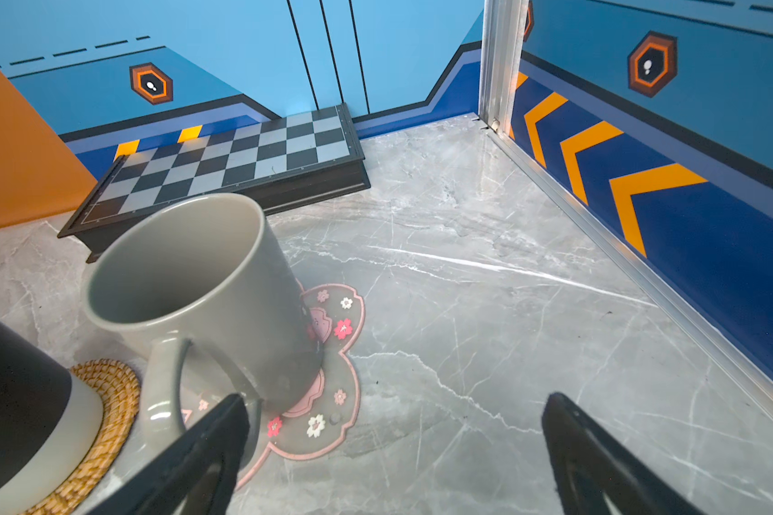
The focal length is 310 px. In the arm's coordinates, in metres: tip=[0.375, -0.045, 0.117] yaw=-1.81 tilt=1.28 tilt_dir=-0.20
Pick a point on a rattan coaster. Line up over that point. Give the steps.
Rattan coaster: pixel (110, 377)
Spot straight below the gripper: (416, 483)
Offset right in the image ≈ -0.225 m
Offset up in the image ≈ 0.066 m
Image right, in the arm's axes = (cos(yaw), sin(yaw)) = (cos(-1.81), sin(-1.81)) = (-0.237, -0.972)
Image up, in the arm's axes = (-sin(yaw), cos(yaw)) = (0.972, -0.237)
Move = offset right × image right + offset up × image up = -0.225 × (-0.237, -0.972) + 0.066 × (0.972, -0.237) = (0.117, 0.203) m
New position = tip + move = (0.375, -0.045) + (0.117, 0.203) = (0.492, 0.158) m
Length of the move = √(0.117² + 0.203²) = 0.234 m
Lined up already (within 0.02 m)? 0.234 ≥ 0.02, so no
